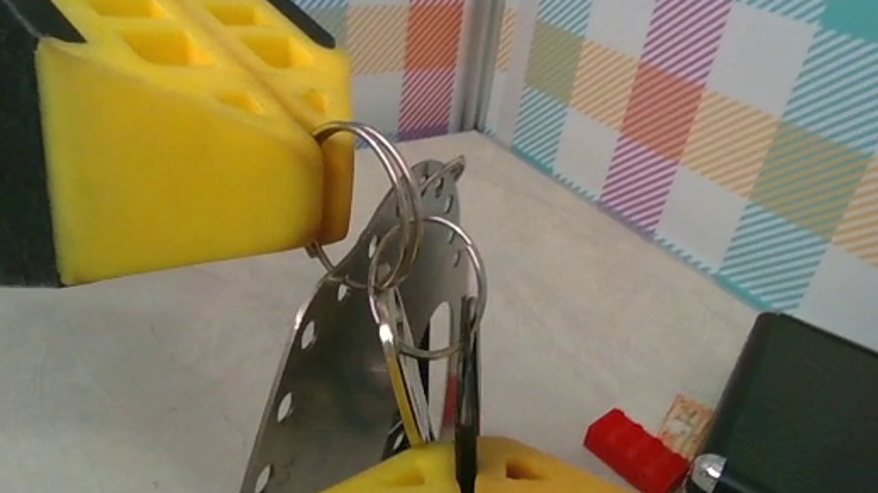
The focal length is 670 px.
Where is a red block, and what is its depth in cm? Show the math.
Pixel: (617, 439)
Endpoints: (619, 475), (650, 433)
Size in the image = sqrt((650 - 619)^2 + (475 - 433)^2) = 52 px
True size: about 3.5 cm
Depth = focal length * true size / size in the image = 670 * 3.5 / 52 = 45.1 cm
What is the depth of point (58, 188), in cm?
8.9
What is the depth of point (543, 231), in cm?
71.6
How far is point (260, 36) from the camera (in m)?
0.11
